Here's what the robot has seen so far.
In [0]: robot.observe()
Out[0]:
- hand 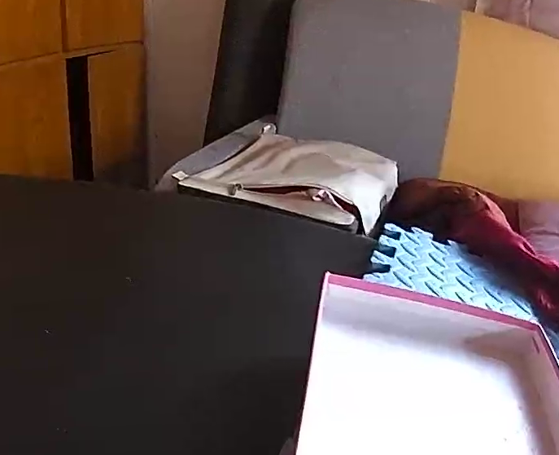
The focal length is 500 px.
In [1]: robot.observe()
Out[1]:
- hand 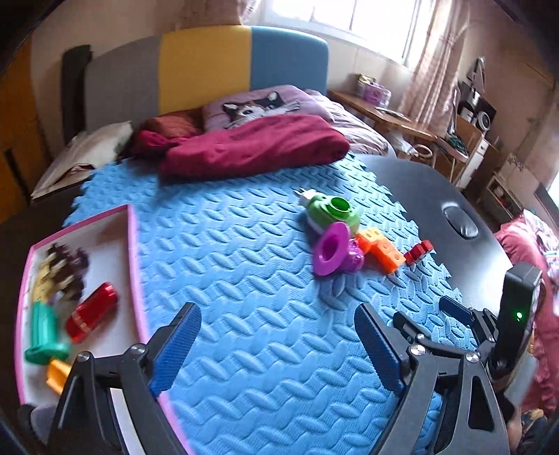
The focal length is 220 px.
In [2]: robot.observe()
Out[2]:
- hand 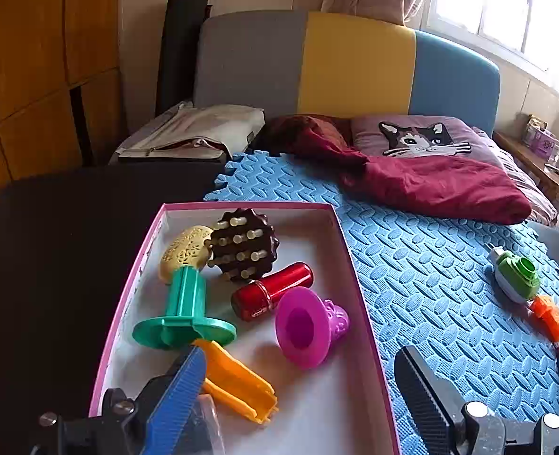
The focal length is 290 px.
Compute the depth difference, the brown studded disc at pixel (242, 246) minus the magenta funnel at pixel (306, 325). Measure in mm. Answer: by 41 millimeters
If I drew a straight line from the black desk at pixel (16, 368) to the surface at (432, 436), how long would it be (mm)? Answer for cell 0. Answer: 296 millimeters or so.
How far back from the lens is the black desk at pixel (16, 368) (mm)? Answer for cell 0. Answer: 320 millimeters from the camera.
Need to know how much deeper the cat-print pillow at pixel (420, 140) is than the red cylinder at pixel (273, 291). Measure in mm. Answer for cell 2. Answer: The cat-print pillow at pixel (420, 140) is farther by 507 millimeters.
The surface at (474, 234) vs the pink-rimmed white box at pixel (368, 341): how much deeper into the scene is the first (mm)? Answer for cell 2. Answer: Something like 162 millimeters.
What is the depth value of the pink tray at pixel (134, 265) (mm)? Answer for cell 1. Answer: About 163 millimeters.
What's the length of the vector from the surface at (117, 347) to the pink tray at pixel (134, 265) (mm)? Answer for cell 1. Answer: Straight line: 80 millimeters.
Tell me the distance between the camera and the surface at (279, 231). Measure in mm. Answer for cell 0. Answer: It's about 569 millimeters away.
